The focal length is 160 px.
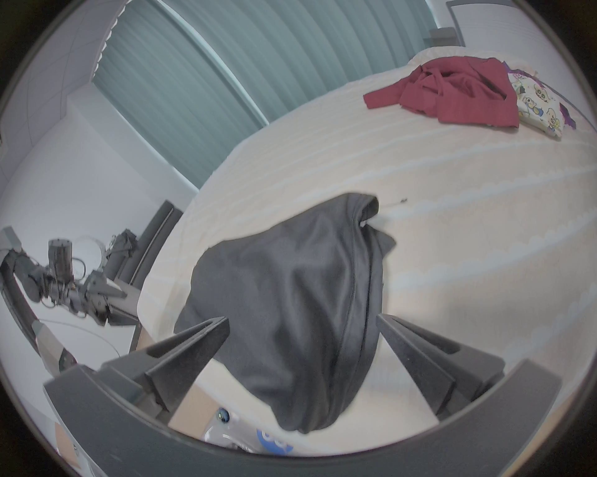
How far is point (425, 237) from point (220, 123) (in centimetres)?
200.0

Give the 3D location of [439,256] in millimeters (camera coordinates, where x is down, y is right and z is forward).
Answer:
(16, 124, 113)

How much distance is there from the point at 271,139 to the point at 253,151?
10.8cm

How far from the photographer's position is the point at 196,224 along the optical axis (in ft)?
1.729

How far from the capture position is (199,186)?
2212 millimetres

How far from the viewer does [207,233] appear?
413 mm

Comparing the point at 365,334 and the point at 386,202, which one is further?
the point at 386,202

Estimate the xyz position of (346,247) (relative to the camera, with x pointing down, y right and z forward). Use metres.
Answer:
(0.007, 0.041, 0.132)

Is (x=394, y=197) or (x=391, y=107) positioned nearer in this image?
(x=394, y=197)

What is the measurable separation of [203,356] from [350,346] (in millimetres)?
101

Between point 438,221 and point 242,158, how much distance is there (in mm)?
869

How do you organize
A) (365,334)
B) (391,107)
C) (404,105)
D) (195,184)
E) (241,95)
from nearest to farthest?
(365,334)
(404,105)
(391,107)
(241,95)
(195,184)

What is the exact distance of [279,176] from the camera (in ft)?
1.188

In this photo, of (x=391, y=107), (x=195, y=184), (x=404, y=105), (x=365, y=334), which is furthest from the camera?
(x=195, y=184)

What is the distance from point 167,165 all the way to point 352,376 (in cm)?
282.2

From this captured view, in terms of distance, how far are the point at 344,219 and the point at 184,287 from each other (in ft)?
1.233

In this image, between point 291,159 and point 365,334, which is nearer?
point 365,334

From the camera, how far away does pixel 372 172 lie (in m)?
0.210

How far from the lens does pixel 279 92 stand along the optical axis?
1.111m

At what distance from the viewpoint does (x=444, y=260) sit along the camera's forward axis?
0.109m

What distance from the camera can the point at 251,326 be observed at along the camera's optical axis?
136 mm

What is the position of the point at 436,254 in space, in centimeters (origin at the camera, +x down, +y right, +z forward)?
(1.4, 12.2, 11.5)

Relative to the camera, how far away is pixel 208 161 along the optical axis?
182.7 centimetres
